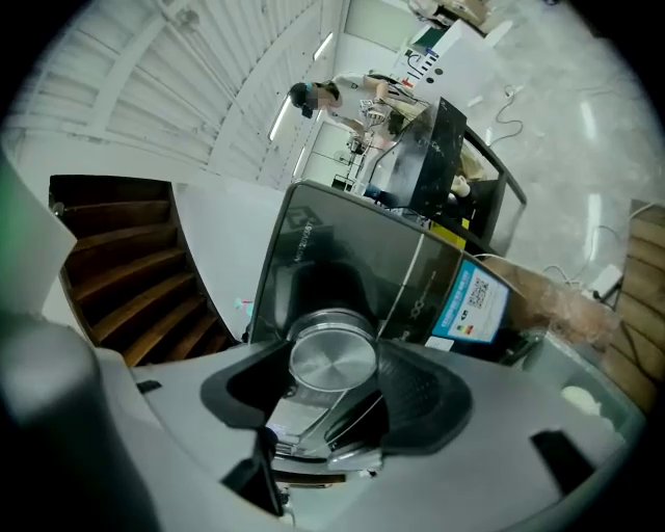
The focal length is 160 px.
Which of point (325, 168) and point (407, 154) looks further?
point (325, 168)

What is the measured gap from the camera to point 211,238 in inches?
55.18

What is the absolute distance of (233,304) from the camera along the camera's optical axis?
5.206ft

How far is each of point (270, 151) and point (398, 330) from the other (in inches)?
184.61

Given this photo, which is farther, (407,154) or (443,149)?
(407,154)

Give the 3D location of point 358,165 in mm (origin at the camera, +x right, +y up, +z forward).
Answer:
(1206, 4300, 6265)

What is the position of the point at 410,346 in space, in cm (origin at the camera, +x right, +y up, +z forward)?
(4.2, -4.5, 7.3)

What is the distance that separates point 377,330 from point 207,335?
200.1 cm

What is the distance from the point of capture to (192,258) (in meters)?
1.39

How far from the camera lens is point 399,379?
0.219 ft

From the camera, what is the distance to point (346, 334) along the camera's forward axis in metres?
0.09

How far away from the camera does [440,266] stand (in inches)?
4.05

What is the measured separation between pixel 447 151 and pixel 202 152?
265.3 centimetres

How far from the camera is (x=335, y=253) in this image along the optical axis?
0.323 ft

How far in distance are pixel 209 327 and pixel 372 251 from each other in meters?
1.99

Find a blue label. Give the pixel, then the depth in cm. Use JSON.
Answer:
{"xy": [473, 302], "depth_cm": 11.0}

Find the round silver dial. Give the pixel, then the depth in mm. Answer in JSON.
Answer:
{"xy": [334, 355], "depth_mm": 92}

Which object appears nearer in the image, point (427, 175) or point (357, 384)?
point (357, 384)

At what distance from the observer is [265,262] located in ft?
0.33
